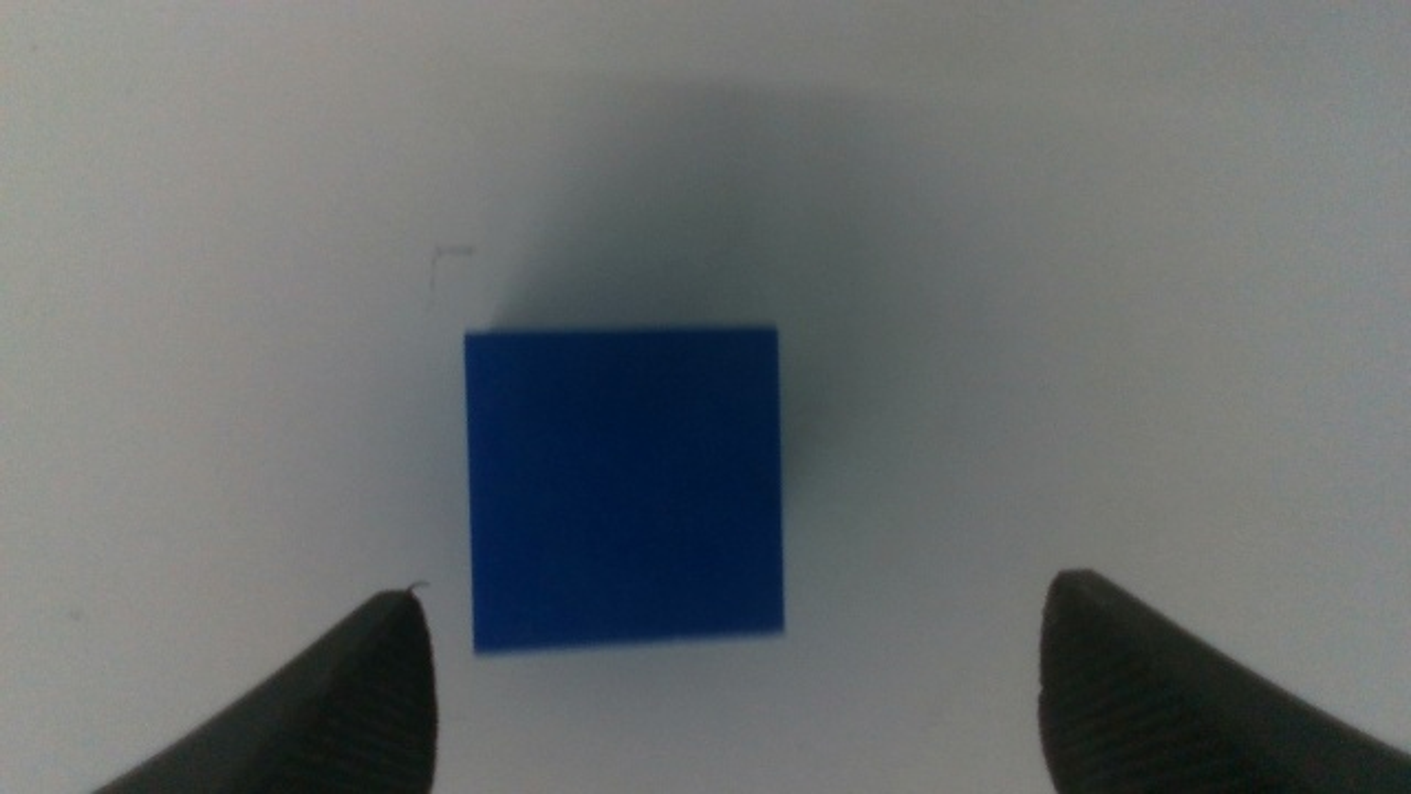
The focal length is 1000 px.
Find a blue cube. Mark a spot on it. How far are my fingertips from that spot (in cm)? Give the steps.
Where the fingertips would meet: pixel (738, 658), depth ≈ 11.9 cm
Blue cube: pixel (625, 417), depth ≈ 18.3 cm
Forward = object depth - fingertip depth = 18.3 - 11.9 = 6.4 cm
Right of the fingertips ≈ -1.9 cm
Down from the fingertips ≈ -2.7 cm
Straight-line distance = √(forward² + right² + down²) = √(6.4² + (-1.9)² + (-2.7)²) = 7.2 cm
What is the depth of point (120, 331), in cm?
18.8
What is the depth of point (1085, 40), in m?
0.215
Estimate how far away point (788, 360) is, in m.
0.207
